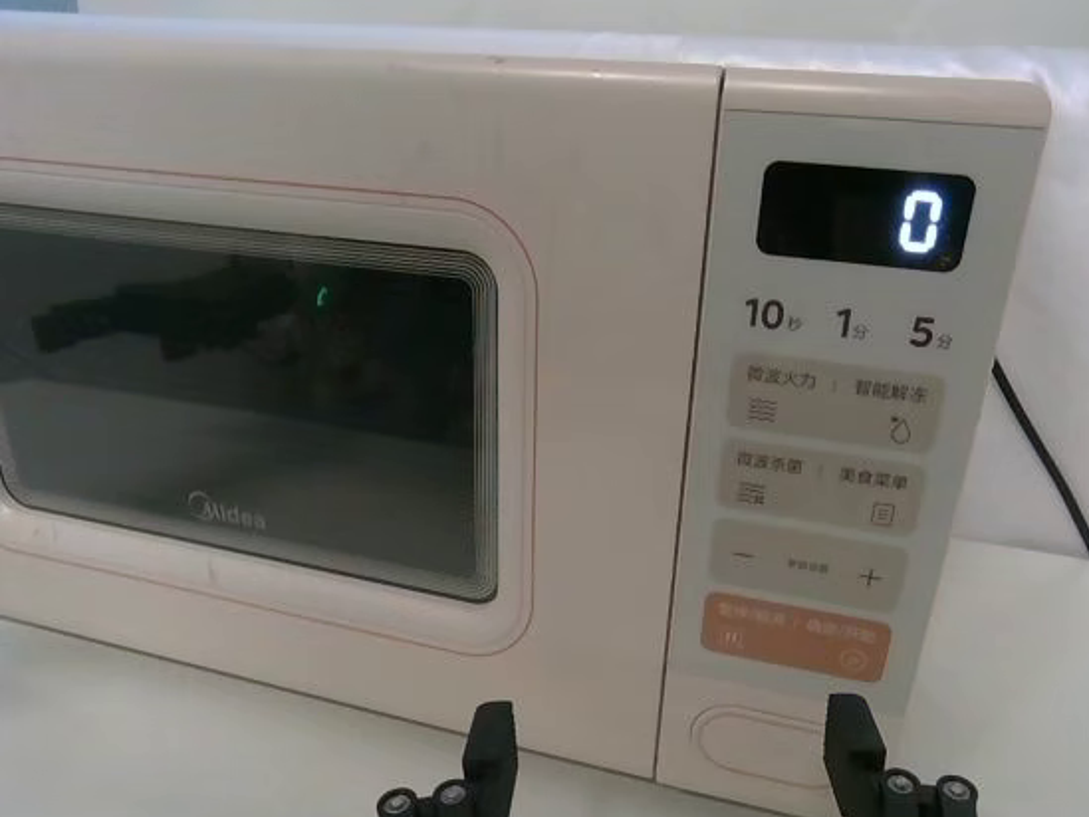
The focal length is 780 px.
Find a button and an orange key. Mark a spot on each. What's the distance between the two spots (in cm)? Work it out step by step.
Button: pixel (764, 740), depth ≈ 26.9 cm
Orange key: pixel (794, 633), depth ≈ 25.2 cm
Gap across the image ≈ 4.1 cm
Depth gap = 26.9 - 25.2 = 1.7 cm
Straight-line distance = √(gap across the image² + depth gap²) = √(4.1² + 1.7²) = 4.4 cm
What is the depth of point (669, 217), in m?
0.22
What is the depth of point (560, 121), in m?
0.21
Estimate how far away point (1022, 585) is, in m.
0.48
